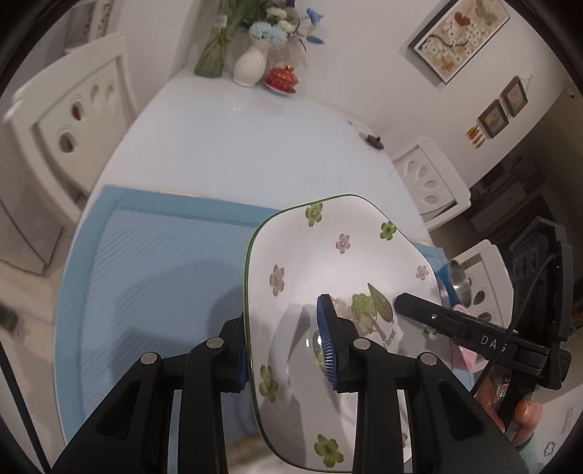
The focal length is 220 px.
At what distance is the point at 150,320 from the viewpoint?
178mm

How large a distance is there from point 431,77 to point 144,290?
1.126 m

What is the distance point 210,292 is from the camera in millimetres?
222

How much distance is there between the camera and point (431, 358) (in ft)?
0.199

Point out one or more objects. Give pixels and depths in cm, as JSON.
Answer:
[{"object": "plate", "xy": [328, 277], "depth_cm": 15.7}, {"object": "mat", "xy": [157, 270], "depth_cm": 20.4}]

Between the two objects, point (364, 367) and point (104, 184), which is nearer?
point (364, 367)

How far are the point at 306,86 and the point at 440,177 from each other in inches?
23.20

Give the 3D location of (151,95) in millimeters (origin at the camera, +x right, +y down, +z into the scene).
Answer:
(-380, -407, 431)

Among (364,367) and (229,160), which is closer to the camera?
(364,367)

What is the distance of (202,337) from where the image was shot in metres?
0.195

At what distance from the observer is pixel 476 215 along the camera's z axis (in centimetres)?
383.1

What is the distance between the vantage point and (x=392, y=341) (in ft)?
0.522

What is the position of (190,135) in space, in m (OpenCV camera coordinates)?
(-0.178, -0.195, 0.344)

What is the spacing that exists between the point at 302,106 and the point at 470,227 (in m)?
5.532

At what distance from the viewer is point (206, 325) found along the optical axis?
20.3cm

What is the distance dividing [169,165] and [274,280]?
28.1cm

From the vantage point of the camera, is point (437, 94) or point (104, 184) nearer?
point (104, 184)

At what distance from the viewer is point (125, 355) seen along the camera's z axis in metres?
0.148
